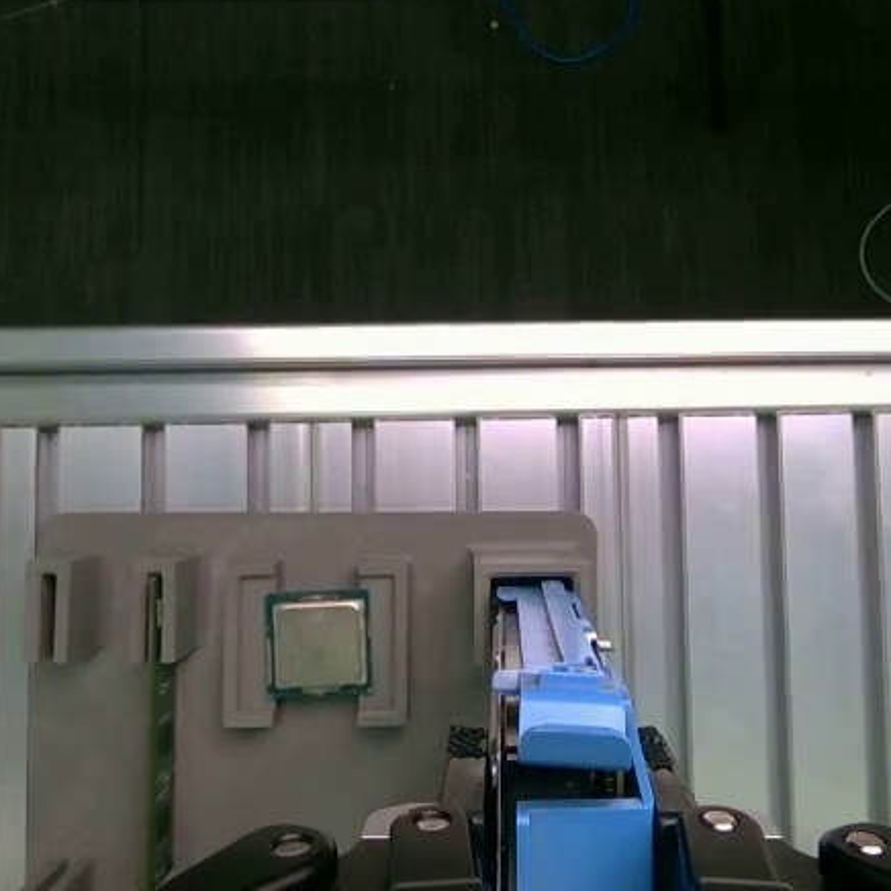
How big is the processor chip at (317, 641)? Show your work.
True size ~ 3.8 cm
Edges: (316, 592), (319, 698)
Size in the image = sqrt((319 - 316)**2 + (698 - 592)**2) = 106 px
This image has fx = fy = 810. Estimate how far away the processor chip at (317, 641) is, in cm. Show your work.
Depth = focal length * true size / size in the image = 810 * 3.8 / 106 = 29.0 cm
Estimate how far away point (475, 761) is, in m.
0.137
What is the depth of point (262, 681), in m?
0.286
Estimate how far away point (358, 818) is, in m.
0.292
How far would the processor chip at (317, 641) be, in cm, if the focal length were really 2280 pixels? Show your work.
Depth = focal length * true size / size in the image = 2280 * 3.8 / 106 = 81.7 cm
